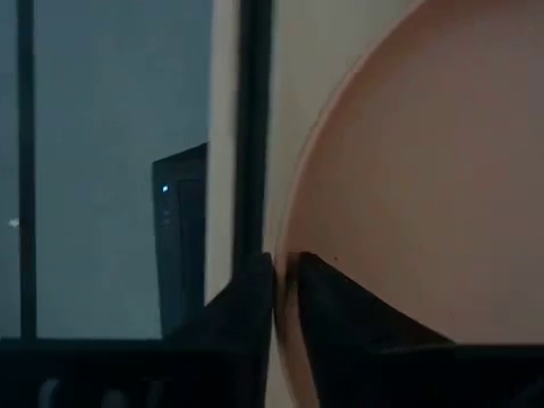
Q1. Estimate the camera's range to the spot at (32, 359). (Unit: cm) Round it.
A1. 3cm.

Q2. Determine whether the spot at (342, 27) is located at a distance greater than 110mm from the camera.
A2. yes

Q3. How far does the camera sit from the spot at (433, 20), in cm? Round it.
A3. Maybe 11cm.

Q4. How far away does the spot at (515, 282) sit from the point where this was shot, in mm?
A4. 142mm or so.

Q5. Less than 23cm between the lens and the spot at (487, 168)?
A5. yes

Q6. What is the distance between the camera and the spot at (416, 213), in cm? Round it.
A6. The spot at (416, 213) sits about 13cm away.

